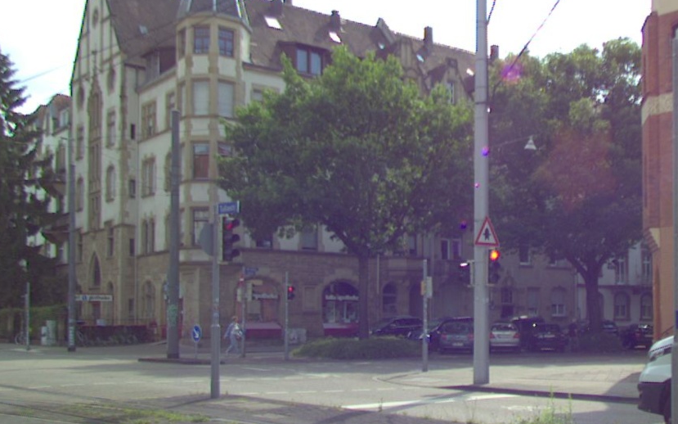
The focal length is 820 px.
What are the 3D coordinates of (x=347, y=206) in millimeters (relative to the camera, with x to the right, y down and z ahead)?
(437, -198, 33989)

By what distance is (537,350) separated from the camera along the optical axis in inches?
1548

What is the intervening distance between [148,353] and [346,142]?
21471 mm

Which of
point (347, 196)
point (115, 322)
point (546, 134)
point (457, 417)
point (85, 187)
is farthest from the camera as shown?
point (85, 187)

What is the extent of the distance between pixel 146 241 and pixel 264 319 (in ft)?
28.2

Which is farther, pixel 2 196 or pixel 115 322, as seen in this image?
pixel 2 196

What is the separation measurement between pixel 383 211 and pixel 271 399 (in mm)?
18809

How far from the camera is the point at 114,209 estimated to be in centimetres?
5409

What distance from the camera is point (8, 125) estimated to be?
6111 cm

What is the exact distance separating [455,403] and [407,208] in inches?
771

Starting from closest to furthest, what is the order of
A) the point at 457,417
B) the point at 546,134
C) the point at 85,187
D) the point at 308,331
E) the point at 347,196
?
the point at 457,417
the point at 347,196
the point at 546,134
the point at 308,331
the point at 85,187

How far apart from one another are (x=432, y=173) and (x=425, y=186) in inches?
135

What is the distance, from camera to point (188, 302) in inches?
1846

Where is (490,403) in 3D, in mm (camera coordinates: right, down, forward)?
(3164, 3892, 16579)

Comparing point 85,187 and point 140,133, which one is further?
point 85,187

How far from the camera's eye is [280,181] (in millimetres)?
38598

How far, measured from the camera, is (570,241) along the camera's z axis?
44.6 metres

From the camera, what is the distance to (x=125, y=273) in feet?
174

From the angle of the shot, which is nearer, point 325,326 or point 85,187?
point 325,326

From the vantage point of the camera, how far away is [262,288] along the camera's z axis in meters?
48.4

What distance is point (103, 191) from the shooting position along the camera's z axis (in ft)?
183

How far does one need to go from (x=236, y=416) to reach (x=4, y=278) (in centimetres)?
4949

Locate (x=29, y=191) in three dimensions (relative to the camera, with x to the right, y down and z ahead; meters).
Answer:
(-22.07, -1.29, 62.16)
